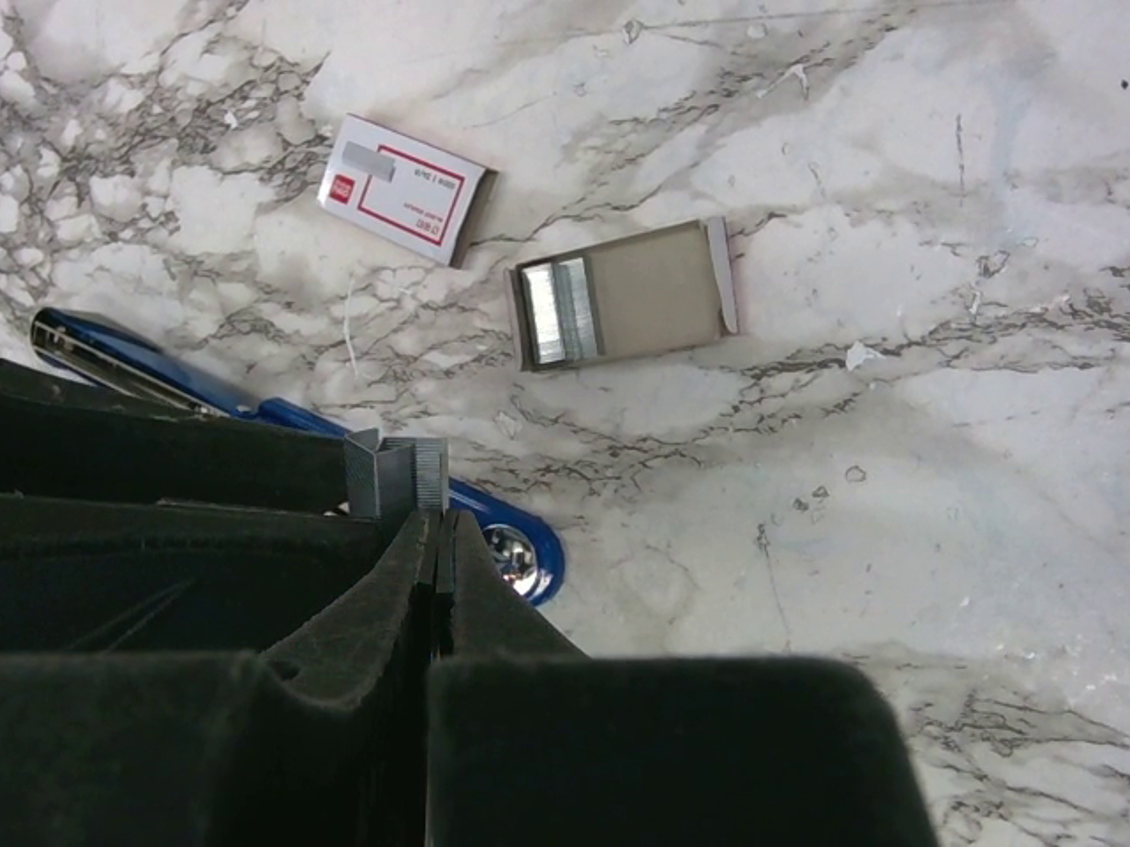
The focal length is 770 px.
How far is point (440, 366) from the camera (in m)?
0.30
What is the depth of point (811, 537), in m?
0.25
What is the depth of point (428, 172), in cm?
29.0
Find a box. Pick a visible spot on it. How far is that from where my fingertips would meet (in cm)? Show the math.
Where the fingertips would meet: pixel (448, 525), depth ~ 14.9 cm
Box: pixel (401, 186), depth ~ 29.6 cm
Forward = object depth - fingertip depth = 29.6 - 14.9 = 14.7 cm
Right of the fingertips ~ -2.3 cm
Down from the fingertips ~ -11.2 cm
Straight-line distance = sqrt(forward**2 + right**2 + down**2) = sqrt(14.7**2 + (-2.3)**2 + (-11.2)**2) = 18.6 cm
